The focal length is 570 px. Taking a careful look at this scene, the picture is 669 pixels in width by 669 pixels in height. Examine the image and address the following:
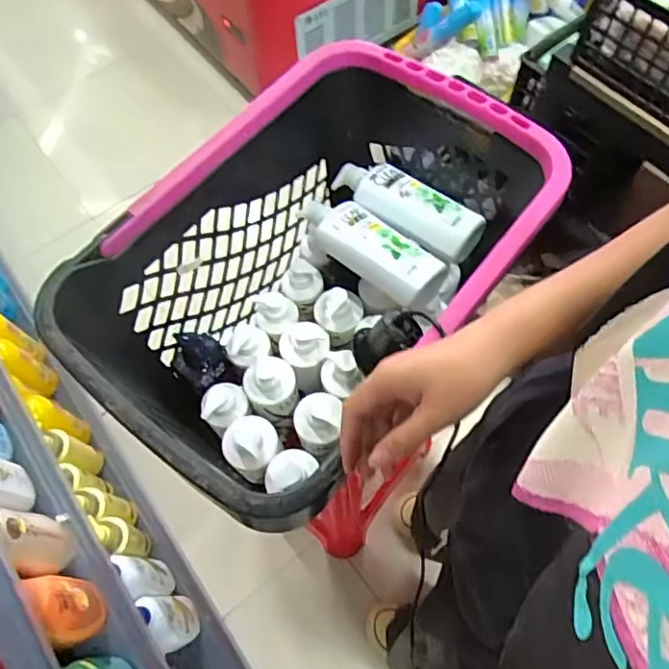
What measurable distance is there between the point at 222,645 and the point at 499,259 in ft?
3.03

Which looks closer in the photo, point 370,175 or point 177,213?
point 177,213

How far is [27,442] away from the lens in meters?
0.97

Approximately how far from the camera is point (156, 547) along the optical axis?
45.63 inches

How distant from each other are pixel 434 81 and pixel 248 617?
1.09m

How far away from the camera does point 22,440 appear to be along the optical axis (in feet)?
3.14

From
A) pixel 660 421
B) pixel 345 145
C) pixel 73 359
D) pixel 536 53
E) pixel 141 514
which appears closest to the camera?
pixel 660 421

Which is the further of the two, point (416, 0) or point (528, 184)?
point (416, 0)

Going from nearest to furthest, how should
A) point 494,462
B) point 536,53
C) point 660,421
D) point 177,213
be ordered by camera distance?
point 660,421
point 494,462
point 177,213
point 536,53

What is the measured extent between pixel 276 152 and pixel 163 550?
856 mm

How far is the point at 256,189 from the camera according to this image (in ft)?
2.52

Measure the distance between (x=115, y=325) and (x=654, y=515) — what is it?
66.7 centimetres

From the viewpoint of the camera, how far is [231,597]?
1361mm

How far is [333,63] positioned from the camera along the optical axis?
0.74m

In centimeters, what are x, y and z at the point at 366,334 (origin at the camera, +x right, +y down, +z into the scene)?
(4.2, 0.1, 73.8)

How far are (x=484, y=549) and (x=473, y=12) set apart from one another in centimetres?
153.3

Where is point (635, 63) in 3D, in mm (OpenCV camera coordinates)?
(392, -352, 736)

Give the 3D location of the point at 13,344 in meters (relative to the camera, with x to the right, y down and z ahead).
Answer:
(-0.667, 0.021, 1.177)

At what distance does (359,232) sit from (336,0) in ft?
4.05

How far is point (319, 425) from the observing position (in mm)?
754

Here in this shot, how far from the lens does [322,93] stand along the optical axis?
0.77 metres

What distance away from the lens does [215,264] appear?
78.2cm

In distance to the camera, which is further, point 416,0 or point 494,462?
point 416,0
